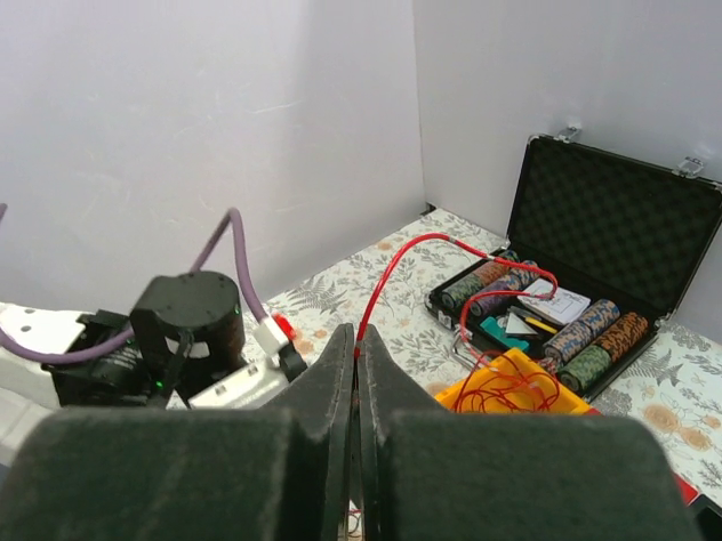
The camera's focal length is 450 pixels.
<question>How much distance lies between point 537,56 and point 582,332, point to point, in centimetres? Tell me briefly.</question>
<answer>Straight line: 43.6 cm.</answer>
<question>Compare the depth of point 537,56 and point 387,112. Which is farther? Tell me briefly.</question>
<answer>Point 387,112 is the more distant one.</answer>
<question>Range to point 475,86, in centimetres? Tell me briefly.</question>
<answer>I'd estimate 82.5 cm.</answer>
<question>Camera distance of point 31,124, in centimetres? Tell me briefly.</question>
<answer>It's 58.0 cm away.</answer>
<question>Guess how far point 62,245 is from the lens. Measure in centimetres. Tell me briefly.</question>
<answer>I'd say 66.2 cm.</answer>
<question>Please determine how far apart point 62,245 and point 539,32 are. Measure in centimetres. Tell me briefly.</question>
<answer>roughly 79.2 cm</answer>
<question>Give me the depth of point 539,32. Measure in centimetres. Tell me briefly.</question>
<answer>Its depth is about 68.9 cm.</answer>
<question>From the viewpoint of this shot, is point 582,332 under 100 cm away? Write 1 for yes and 0 for no.</question>
<answer>1</answer>
